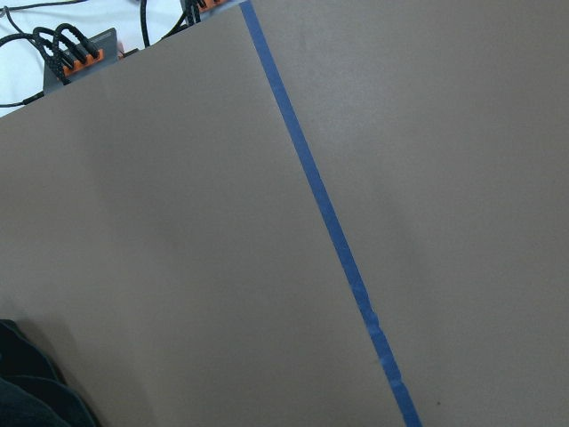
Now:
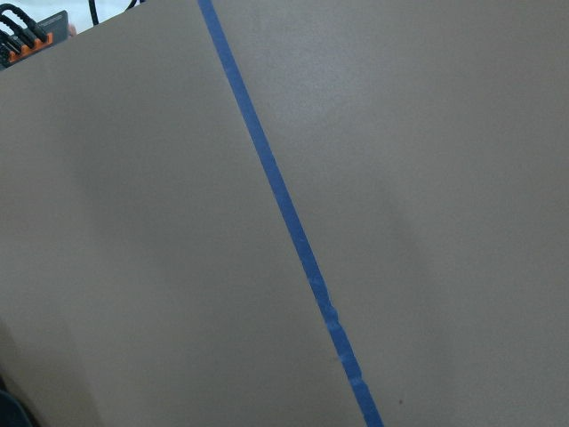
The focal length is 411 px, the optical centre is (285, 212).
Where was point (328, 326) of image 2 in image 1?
[369, 331]
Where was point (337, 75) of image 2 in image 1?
[378, 94]
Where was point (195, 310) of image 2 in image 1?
[243, 313]
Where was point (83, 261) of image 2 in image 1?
[138, 264]
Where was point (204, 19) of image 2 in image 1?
[252, 40]
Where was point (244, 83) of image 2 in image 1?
[289, 100]
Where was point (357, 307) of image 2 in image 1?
[397, 313]
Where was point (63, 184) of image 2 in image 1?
[120, 193]
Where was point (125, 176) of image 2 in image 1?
[178, 186]
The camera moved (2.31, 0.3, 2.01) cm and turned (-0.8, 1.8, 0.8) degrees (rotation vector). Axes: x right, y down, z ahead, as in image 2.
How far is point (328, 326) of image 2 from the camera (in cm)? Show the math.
In image 1: (369, 331)
Lens distortion: small
Without the rotation = (369, 331) rotated by (0.8, -1.8, -0.8) degrees = (357, 323)
Parallax in x = 357 - 328 = 29 px
Pixels from centre = 357 - 285 = 72 px
Depth = (focal length * move right - pixels from centre * move ahead) / parallax = (411 * 2.31 - 72 * 2.01) / 29 = (949.41 - 144.72) / 29 = 804.69 / 29 = 27.7 cm
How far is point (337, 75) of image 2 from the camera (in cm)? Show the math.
In image 1: (378, 94)
Lens distortion: small
Without the rotation = (378, 94) rotated by (0.8, -1.8, -0.8) degrees = (363, 87)
Parallax in x = 363 - 337 = 26 px
Pixels from centre = 363 - 285 = 78 px
Depth = (focal length * move right - pixels from centre * move ahead) / parallax = (411 * 2.31 - 78 * 2.01) / 26 = (949.41 - 156.78) / 26 = 792.63 / 26 = 30.5 cm
